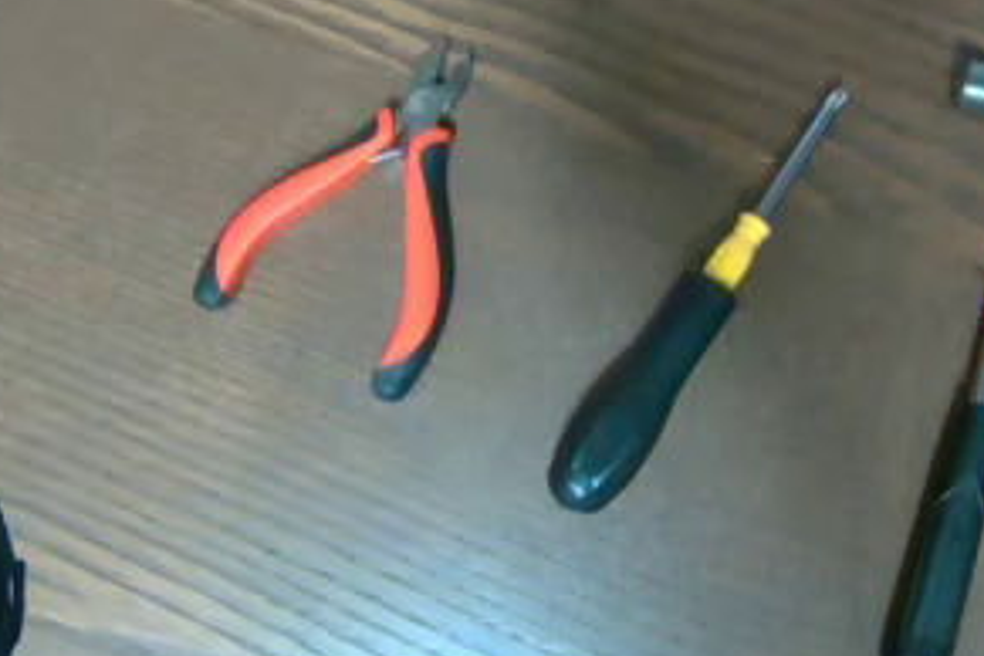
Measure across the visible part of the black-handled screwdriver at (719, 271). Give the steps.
True span ≈ 15.3 cm
Opposite edges: (563, 506), (843, 86)
Span in pixels = √((843 − 563)² + (506 − 86)²) = 505 px
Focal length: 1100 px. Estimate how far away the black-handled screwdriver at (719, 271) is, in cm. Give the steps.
Depth = focal length × true span / span in pixels = 1100 × 15.3 / 505 = 33.3 cm
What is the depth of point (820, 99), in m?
0.345
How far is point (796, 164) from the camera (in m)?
0.338
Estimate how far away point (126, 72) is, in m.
0.357
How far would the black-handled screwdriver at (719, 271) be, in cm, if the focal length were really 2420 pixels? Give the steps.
Depth = focal length × true span / span in pixels = 2420 × 15.3 / 505 = 73.3 cm
